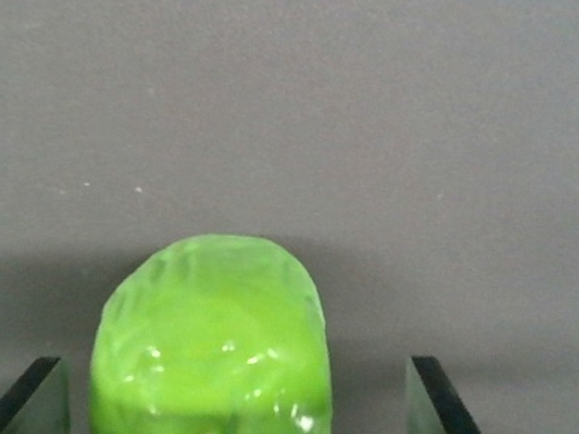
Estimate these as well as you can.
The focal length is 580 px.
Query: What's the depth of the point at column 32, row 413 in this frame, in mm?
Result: 131 millimeters.
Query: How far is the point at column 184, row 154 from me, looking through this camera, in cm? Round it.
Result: 18 centimeters.
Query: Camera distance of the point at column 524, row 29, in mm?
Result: 185 millimeters.
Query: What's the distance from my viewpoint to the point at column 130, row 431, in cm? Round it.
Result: 12 centimeters.
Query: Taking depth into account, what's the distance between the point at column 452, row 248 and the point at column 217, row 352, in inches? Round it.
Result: 4 inches.
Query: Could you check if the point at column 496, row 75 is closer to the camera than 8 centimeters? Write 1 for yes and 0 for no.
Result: 0
